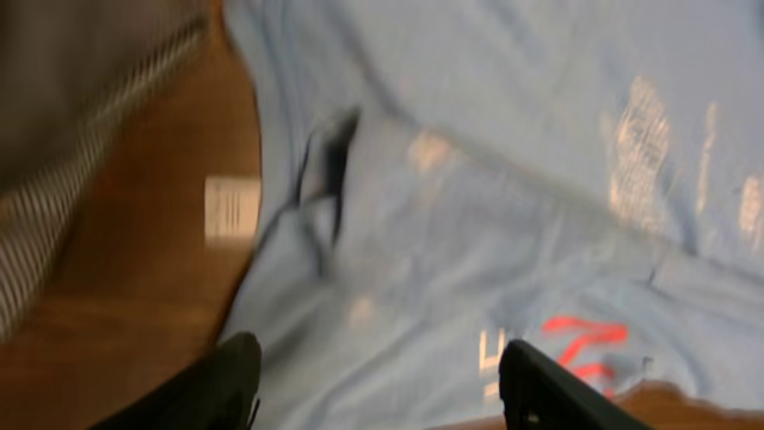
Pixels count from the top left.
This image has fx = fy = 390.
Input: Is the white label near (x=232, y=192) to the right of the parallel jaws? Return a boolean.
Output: False
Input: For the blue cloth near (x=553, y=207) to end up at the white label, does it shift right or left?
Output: Left
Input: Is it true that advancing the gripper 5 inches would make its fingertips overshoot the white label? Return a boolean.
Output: True
